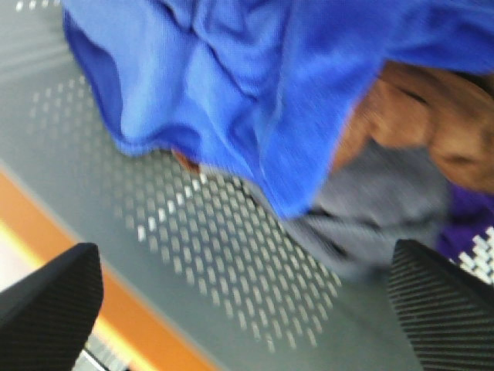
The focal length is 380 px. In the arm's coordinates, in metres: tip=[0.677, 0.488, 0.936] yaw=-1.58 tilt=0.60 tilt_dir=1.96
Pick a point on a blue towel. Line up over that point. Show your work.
Blue towel: at (232, 77)
Spot straight below the gripper: (370, 114)
Gap right in the image ~ -0.083 m
Gap up in the image ~ 0.009 m
Image right, in the arm's axes = (cos(yaw), sin(yaw)) = (cos(-1.58), sin(-1.58)) = (-0.009, -1.000)
Image up, in the arm's axes = (-sin(yaw), cos(yaw)) = (1.000, -0.009)
Move = gap right * image right + gap up * image up = -0.083 * (-0.009, -1.000) + 0.009 * (1.000, -0.009) = (0.010, 0.083) m
Goal = tip + move = (0.677, 0.488) + (0.010, 0.083) = (0.687, 0.571) m
Distance to move = sqrt(0.010**2 + 0.083**2) = 0.084 m
Already lined up (within 0.02 m)? 0.084 >= 0.02, so no
